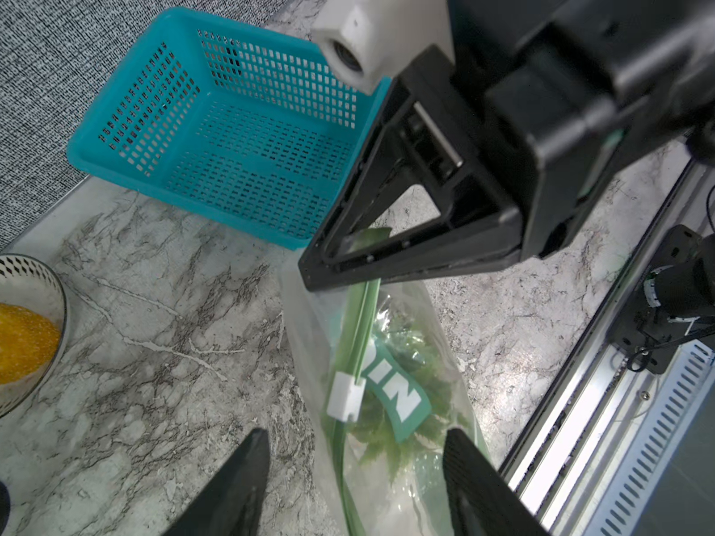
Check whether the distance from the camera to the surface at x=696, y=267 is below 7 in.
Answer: no
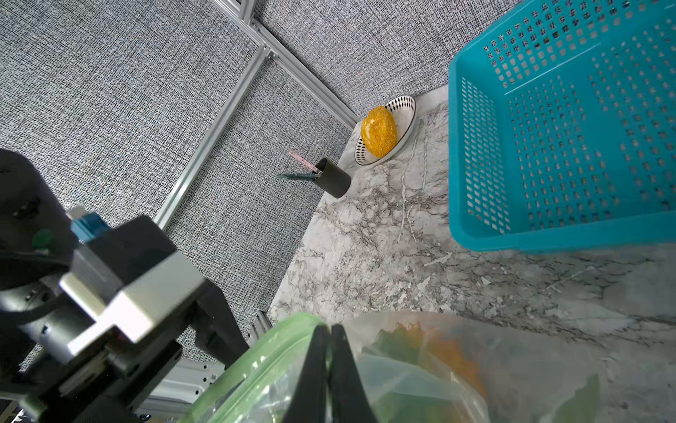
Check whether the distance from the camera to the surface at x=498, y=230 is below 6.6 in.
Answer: no
